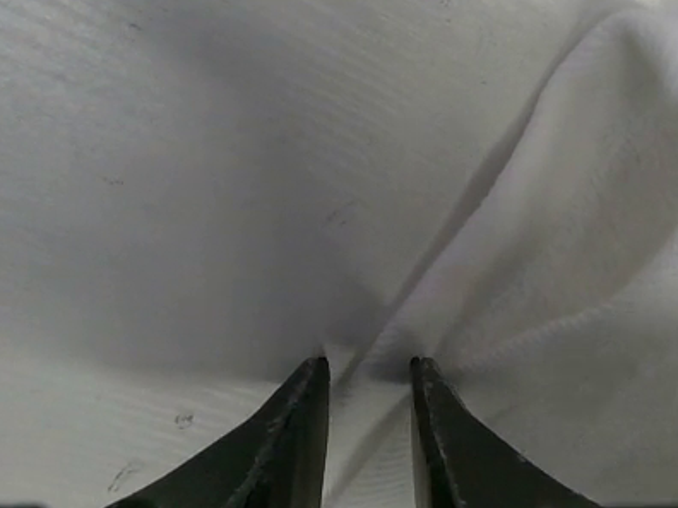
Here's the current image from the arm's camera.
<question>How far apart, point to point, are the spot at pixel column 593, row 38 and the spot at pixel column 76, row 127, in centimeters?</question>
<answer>I'd say 9.0 centimeters.</answer>
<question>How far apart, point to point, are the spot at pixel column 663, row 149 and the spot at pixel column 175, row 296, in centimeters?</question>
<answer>I'd say 10.0 centimeters.</answer>
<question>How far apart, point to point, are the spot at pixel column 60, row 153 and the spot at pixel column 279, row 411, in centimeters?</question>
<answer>I'd say 5.7 centimeters.</answer>
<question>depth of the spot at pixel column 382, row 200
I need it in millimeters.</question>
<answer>Approximately 129 millimeters.</answer>
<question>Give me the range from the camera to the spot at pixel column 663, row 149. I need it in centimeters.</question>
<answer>It's roughly 12.5 centimeters from the lens.</answer>
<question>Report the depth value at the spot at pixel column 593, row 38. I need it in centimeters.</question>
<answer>Estimated at 11.5 centimeters.</answer>
